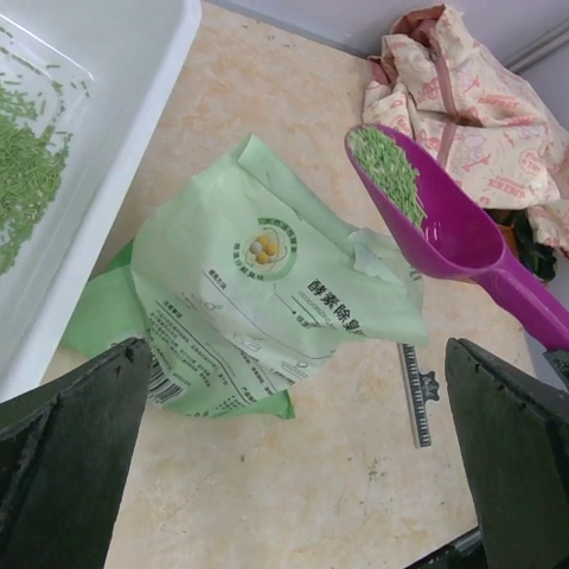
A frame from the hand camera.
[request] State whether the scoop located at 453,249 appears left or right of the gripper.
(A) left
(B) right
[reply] B
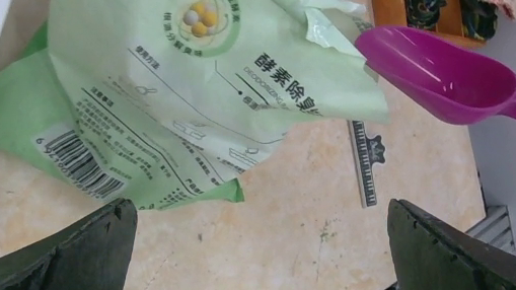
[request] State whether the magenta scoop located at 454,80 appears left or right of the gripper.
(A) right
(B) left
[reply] A
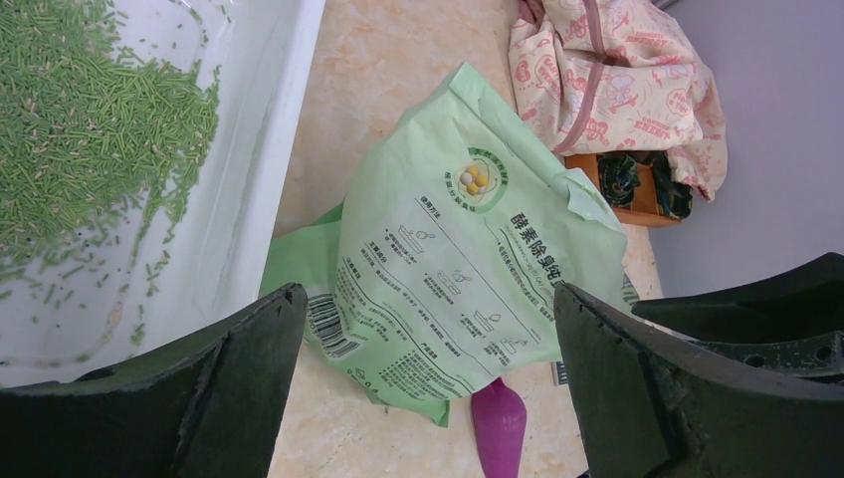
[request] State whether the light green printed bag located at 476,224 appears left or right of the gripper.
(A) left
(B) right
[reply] B
